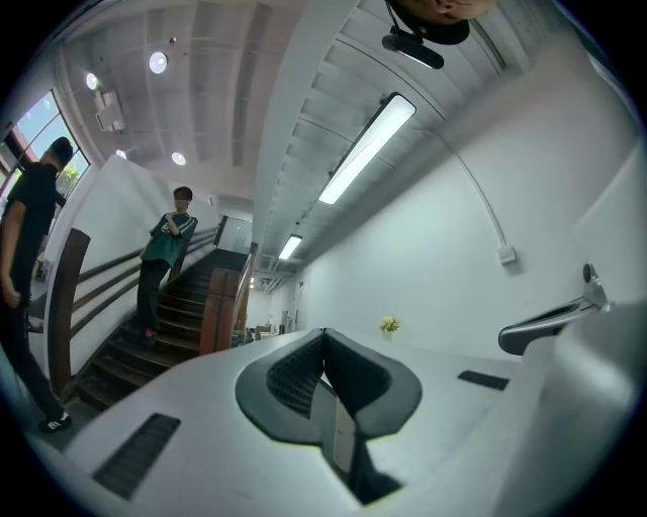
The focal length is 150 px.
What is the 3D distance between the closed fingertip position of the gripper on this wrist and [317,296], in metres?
2.86

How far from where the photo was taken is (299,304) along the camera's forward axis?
152.22 inches

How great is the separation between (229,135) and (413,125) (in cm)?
229.4

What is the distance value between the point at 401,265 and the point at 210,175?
333.5cm

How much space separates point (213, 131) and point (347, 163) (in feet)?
6.63

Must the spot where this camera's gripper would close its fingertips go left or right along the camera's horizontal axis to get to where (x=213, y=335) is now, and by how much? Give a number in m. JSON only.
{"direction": "left", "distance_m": 0.590}

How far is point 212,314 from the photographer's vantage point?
68.9 cm

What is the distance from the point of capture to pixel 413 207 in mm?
1228

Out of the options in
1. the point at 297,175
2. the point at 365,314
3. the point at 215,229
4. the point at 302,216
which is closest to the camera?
the point at 365,314

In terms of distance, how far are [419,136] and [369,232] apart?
1.19m

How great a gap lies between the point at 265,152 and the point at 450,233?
167.6 centimetres

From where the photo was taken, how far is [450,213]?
0.90 meters

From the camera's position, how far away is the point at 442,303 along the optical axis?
844mm

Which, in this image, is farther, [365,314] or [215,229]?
[215,229]

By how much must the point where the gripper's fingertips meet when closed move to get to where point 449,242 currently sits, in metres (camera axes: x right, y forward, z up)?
(0.869, 0.772, 0.143)

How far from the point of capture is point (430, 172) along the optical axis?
1.09 metres

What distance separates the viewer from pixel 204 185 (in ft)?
8.03

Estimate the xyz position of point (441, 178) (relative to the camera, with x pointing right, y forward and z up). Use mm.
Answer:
(967, 985, 637)

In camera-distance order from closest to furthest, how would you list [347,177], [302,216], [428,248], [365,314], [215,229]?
[428,248]
[347,177]
[365,314]
[302,216]
[215,229]

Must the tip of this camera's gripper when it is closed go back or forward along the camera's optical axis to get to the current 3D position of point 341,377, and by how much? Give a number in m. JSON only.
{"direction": "back", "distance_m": 0.030}

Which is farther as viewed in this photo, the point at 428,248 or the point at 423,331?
the point at 428,248

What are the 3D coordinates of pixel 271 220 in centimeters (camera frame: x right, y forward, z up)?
(-95.3, 269.0, 64.9)

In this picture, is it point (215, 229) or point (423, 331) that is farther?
point (215, 229)

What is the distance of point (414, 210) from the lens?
1.22m

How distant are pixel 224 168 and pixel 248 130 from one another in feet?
2.99

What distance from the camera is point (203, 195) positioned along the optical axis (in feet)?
8.92

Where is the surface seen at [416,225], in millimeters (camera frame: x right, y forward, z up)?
(799, 1184, 260)
